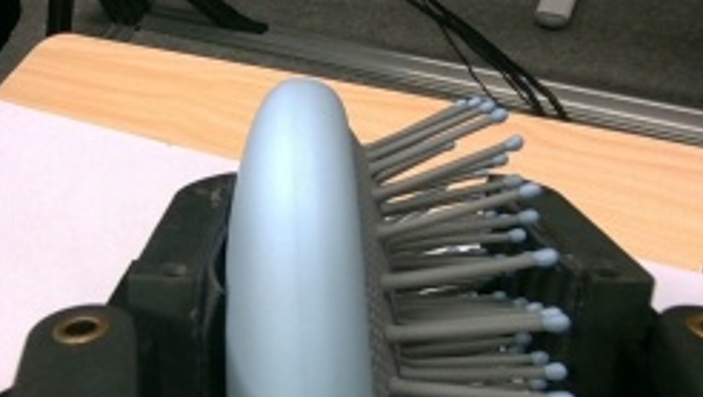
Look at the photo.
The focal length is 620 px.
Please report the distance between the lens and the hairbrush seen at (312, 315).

70 millimeters

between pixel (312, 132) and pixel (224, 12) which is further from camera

Pixel (224, 12)

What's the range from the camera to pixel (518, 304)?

88 millimeters

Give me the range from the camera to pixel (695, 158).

373 millimeters

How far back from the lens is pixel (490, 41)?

1333 millimeters

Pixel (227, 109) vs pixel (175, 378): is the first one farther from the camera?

Yes

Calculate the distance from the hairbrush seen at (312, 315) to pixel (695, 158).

367 millimeters

